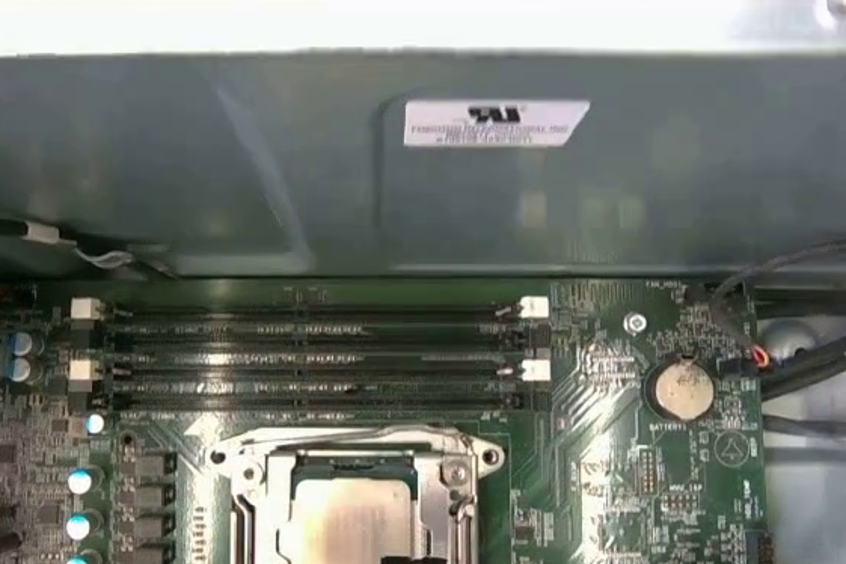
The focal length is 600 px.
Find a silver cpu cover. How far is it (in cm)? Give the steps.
Location: (329, 499)
Edges: (231, 535), (477, 531)
Size in pixels = sqrt((477 - 231)^2 + (535 - 531)^2) = 246 px
True size: about 8.2 cm
Distance from the camera = focal length * true size / size in pixels = 600 * 8.2 / 246 = 20.0 cm
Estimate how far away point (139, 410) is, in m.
0.21
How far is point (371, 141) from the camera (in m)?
0.11
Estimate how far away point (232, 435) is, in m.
0.21
